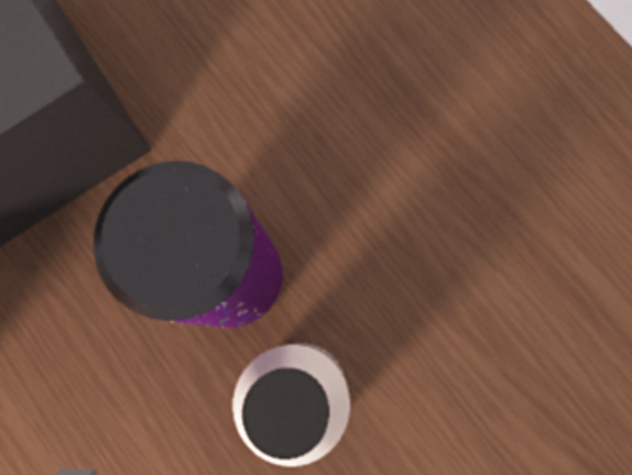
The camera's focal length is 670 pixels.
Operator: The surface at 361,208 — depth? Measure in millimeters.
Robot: About 352 millimeters.
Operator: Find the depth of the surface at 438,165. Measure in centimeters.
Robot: About 35.5 centimeters.
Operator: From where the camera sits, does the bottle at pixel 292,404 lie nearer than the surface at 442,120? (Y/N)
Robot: Y.
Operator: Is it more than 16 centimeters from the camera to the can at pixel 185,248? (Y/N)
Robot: Y.
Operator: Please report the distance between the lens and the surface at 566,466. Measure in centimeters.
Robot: About 33.1 centimeters.
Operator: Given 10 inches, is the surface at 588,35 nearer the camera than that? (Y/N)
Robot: N.
